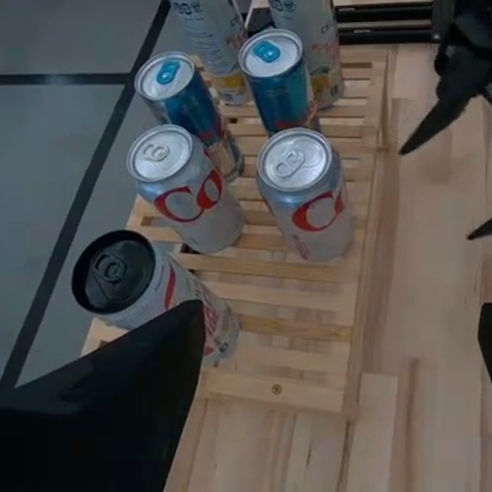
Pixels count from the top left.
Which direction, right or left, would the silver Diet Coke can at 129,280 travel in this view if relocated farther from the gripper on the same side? Left
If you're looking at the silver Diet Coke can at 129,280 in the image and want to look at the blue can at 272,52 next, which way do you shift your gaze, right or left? Right
